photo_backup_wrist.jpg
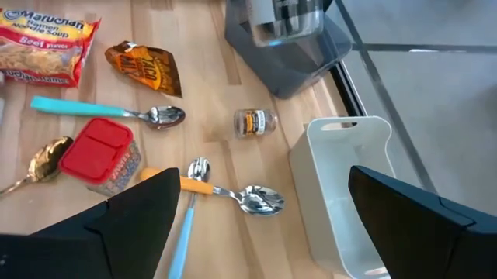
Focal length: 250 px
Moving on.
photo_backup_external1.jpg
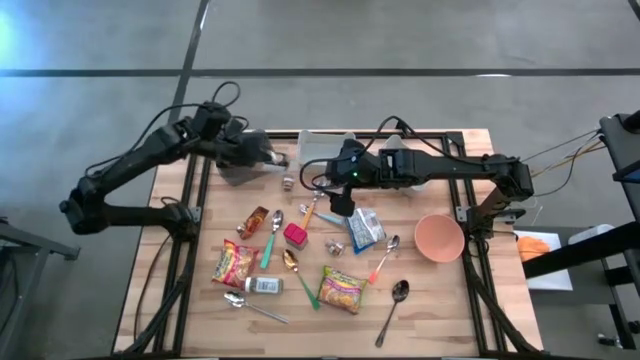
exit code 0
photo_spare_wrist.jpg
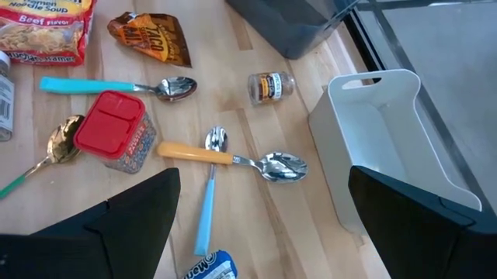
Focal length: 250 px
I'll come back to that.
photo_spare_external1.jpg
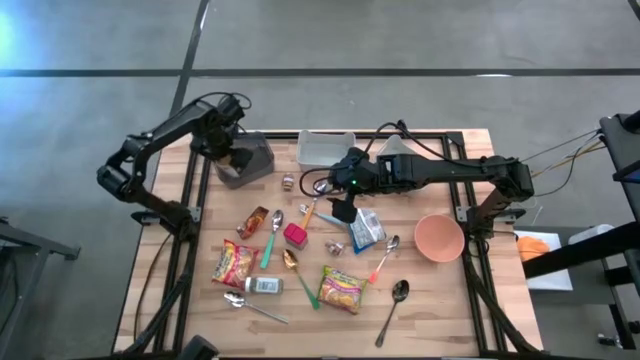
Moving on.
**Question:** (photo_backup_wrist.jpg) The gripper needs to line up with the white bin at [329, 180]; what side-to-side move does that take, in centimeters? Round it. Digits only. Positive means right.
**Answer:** +12

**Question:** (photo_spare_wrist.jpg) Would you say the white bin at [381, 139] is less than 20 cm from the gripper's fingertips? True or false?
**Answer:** false

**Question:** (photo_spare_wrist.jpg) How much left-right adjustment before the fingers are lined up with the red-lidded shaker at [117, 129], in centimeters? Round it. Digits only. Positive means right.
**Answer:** -14

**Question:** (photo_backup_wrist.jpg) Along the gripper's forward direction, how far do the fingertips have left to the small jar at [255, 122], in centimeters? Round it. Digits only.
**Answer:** 25

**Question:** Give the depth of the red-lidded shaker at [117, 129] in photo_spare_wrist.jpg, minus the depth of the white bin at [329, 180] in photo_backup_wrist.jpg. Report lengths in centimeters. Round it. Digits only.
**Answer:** -15

